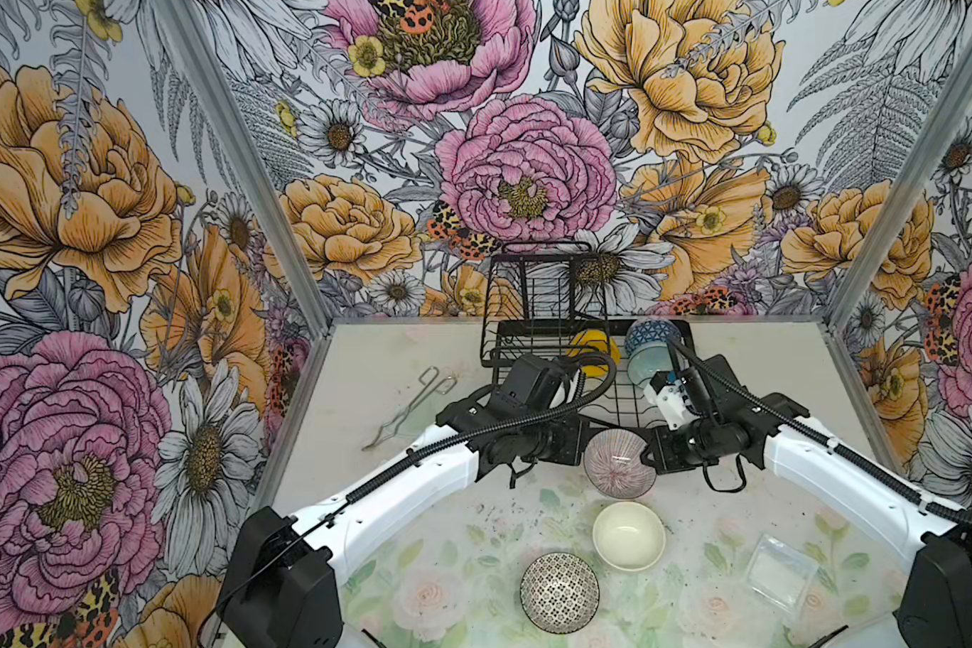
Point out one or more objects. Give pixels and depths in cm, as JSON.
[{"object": "dotted pattern bowl", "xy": [560, 584], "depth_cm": 84.7}, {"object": "clear plastic container", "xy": [777, 572], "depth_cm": 87.7}]
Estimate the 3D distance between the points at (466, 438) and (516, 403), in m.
0.089
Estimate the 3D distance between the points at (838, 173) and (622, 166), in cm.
40.3
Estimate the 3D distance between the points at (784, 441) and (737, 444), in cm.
5.8
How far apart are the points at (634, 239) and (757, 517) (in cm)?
58.7
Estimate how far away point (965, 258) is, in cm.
89.3
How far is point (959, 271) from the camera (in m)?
0.904
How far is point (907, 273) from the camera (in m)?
1.033
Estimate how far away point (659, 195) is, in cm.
104.1
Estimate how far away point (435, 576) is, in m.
0.873
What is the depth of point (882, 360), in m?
1.115
